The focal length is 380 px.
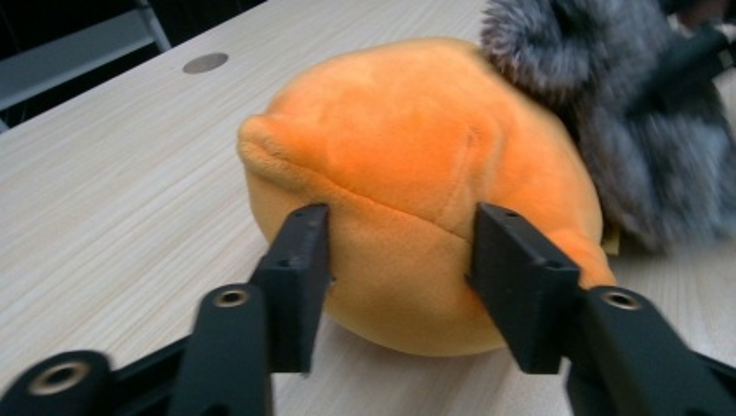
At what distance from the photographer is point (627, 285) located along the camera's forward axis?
0.163 m

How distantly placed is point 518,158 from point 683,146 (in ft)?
0.258

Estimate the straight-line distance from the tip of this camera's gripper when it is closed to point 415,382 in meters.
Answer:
0.070

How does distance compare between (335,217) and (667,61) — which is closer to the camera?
(335,217)

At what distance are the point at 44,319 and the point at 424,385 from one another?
19.4 cm

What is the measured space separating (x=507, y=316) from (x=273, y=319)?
0.156 ft

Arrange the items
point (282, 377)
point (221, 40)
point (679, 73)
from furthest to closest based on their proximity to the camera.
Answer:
point (221, 40) → point (282, 377) → point (679, 73)

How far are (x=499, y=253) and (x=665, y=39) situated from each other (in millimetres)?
106

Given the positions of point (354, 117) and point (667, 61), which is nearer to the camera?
point (354, 117)

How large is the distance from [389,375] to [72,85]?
211.3 centimetres

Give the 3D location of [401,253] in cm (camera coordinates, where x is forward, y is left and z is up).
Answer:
(9.4, -0.8, -1.1)

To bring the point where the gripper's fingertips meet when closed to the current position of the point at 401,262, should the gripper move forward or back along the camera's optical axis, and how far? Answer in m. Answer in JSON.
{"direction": "back", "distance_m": 0.020}

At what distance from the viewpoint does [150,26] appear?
1747mm

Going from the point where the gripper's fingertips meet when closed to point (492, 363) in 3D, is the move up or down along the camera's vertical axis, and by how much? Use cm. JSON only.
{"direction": "down", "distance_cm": 5.4}

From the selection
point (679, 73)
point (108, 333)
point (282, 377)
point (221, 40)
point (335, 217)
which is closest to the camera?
point (335, 217)

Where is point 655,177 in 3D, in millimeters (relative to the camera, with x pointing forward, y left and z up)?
(137, -105, 11)

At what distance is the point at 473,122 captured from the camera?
98 mm

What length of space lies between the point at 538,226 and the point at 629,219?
73 mm

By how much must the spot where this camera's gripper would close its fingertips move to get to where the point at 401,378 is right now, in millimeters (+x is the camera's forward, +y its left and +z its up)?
(35, -4, -60)

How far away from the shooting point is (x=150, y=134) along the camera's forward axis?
31.1 centimetres

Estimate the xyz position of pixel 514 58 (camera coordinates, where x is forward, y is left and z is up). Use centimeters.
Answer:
(11.4, -4.5, 4.6)

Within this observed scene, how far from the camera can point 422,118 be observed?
0.322ft

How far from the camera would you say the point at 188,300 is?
18.8cm

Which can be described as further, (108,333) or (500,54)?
(108,333)

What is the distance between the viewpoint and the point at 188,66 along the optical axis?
1.326 ft

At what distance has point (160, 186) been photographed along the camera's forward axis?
258 millimetres

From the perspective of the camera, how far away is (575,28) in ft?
0.417
